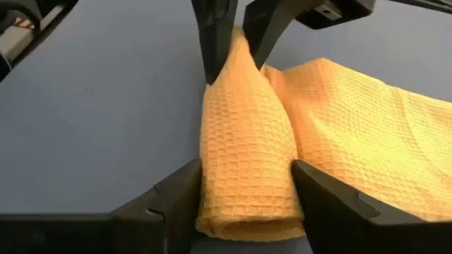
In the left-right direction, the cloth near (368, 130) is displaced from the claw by 9.1 centimeters to the right.
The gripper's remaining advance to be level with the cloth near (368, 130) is 5.6 centimeters.
